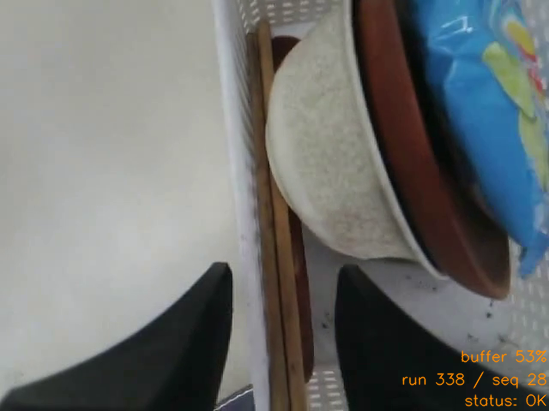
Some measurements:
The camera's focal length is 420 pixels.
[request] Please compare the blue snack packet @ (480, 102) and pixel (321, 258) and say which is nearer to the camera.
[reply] blue snack packet @ (480, 102)
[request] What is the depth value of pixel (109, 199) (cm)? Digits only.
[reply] 24
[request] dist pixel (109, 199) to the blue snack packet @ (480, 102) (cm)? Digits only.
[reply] 20
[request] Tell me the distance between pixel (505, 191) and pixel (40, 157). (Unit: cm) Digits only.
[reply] 24
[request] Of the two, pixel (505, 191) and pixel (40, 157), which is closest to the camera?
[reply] pixel (505, 191)
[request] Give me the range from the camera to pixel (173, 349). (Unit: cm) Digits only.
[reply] 7
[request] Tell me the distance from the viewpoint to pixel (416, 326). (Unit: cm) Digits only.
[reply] 8
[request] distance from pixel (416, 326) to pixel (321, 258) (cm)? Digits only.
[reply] 15
